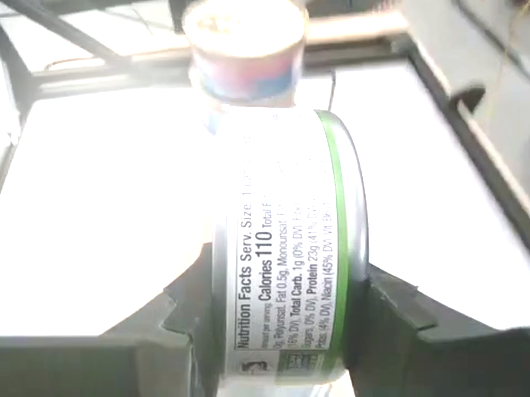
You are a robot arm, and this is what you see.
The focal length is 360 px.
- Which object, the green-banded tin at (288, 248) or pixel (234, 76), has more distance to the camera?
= pixel (234, 76)
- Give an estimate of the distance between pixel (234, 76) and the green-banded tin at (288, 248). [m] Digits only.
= 0.192
